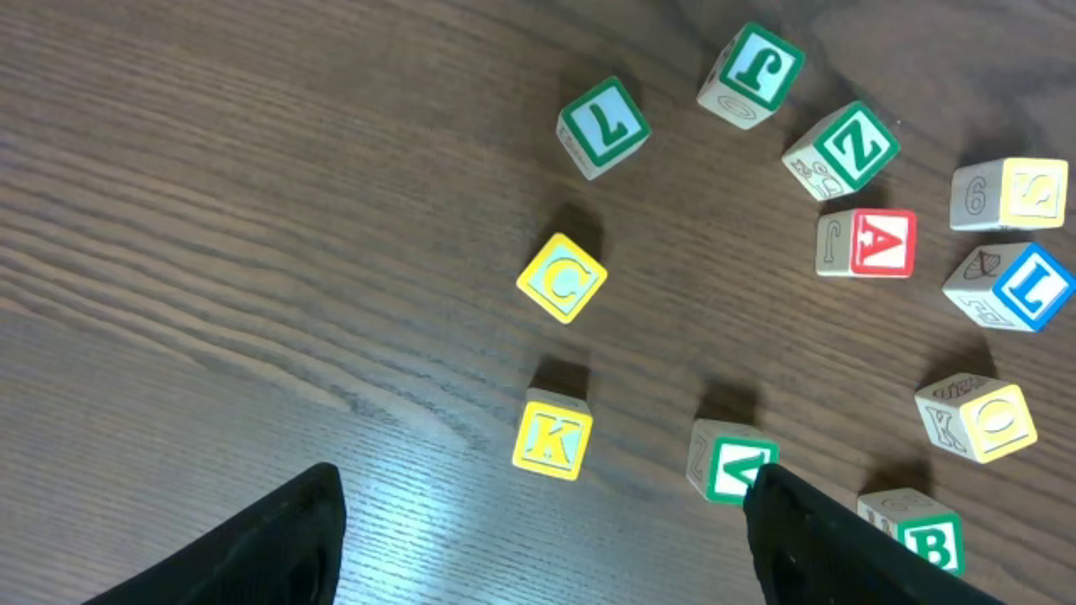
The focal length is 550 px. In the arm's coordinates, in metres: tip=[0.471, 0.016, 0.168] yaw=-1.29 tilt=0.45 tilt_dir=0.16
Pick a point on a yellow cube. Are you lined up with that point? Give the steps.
Yellow cube: pixel (562, 278)
Going straight down, the gripper lands at: (520, 367)
Error right in the image ≈ 0.017 m
Error up in the image ≈ 0.044 m
Image right, in the arm's axes = (cos(yaw), sin(yaw)) = (cos(-1.29), sin(-1.29)) = (0.277, -0.961)
Image up, in the arm's axes = (-sin(yaw), cos(yaw)) = (0.961, 0.277)
Move = error right × image right + error up × image up = 0.017 × (0.277, -0.961) + 0.044 × (0.961, 0.277) = (0.047, -0.004) m
Goal = tip + move = (0.471, 0.016) + (0.047, -0.004) = (0.518, 0.012) m
Distance to move = √(0.047² + (-0.004)²) = 0.047 m
Lined up (within 0.02 m)? 0.047 ≥ 0.02, so no
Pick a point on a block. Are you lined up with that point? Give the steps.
Block: pixel (760, 61)
Going straight down, the gripper lands at: (520, 367)
Error right in the image ≈ 0.103 m
Error up in the image ≈ 0.140 m
Image right, in the arm's axes = (cos(yaw), sin(yaw)) = (cos(-1.29), sin(-1.29)) = (0.277, -0.961)
Image up, in the arm's axes = (-sin(yaw), cos(yaw)) = (0.961, 0.277)
Move = error right × image right + error up × image up = 0.103 × (0.277, -0.961) + 0.140 × (0.961, 0.277) = (0.163, -0.060) m
Goal = tip + move = (0.471, 0.016) + (0.163, -0.060) = (0.634, -0.044) m
Distance to move = √(0.163² + (-0.060)²) = 0.174 m
Lined up (within 0.02 m)? 0.174 ≥ 0.02, so no
